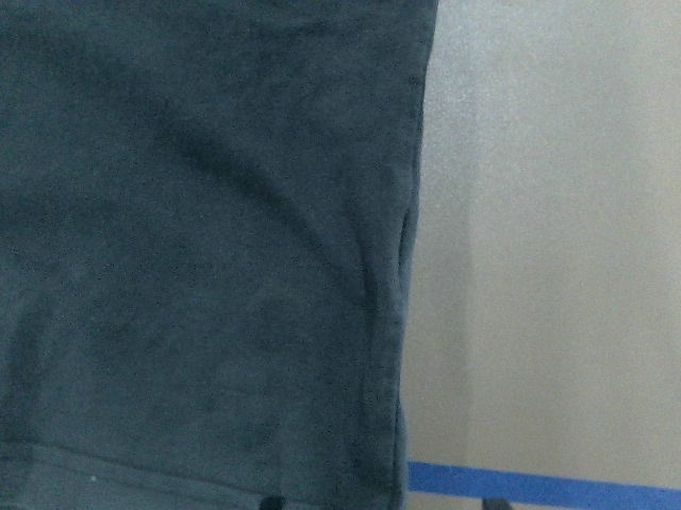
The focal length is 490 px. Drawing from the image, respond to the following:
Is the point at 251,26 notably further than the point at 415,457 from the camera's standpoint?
Yes

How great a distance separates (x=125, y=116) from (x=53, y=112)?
28 millimetres

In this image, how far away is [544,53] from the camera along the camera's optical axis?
203mm

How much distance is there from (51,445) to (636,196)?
0.763 ft

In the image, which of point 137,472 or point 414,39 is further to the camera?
point 414,39

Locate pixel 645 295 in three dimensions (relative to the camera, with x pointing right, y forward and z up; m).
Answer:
(0.114, 0.185, -0.016)

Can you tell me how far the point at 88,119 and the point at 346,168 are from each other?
0.102 meters

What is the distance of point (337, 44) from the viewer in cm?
19.6

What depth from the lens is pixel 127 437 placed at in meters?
0.168

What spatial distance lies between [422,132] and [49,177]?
0.471 ft

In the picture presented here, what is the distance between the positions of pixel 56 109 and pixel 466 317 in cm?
17.5

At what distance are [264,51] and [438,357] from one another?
0.137 metres

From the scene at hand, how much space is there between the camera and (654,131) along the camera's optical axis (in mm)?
198

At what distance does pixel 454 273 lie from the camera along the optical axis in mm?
184

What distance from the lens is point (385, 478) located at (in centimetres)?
15.8

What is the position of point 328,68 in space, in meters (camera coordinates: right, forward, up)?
(-0.005, 0.194, 0.073)

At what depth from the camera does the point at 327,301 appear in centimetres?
17.4

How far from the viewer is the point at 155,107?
19.1 centimetres

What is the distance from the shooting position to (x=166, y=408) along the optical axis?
0.170 m

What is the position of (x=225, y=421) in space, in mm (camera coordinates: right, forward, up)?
(-40, 169, -58)
